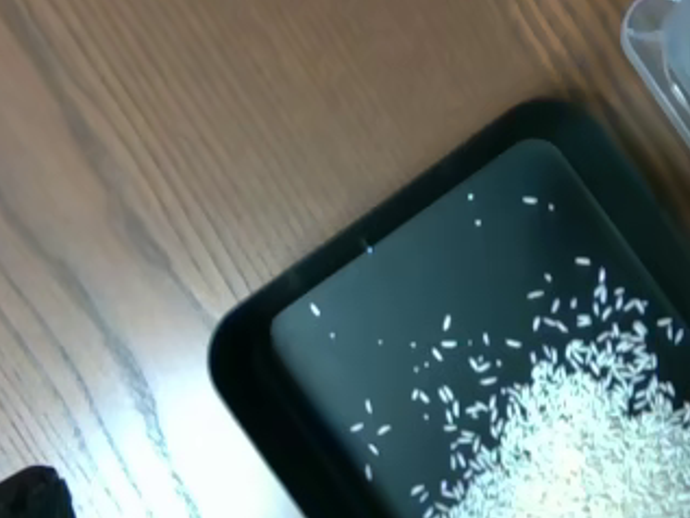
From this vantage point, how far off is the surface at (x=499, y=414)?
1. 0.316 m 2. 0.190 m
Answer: 1
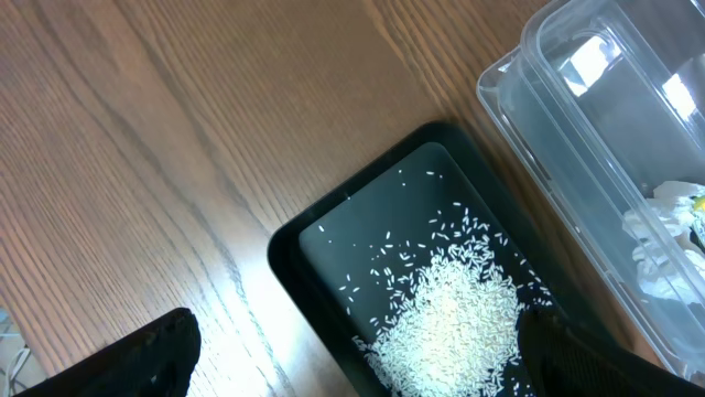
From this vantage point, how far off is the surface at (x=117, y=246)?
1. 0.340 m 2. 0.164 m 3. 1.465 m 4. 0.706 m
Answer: 1
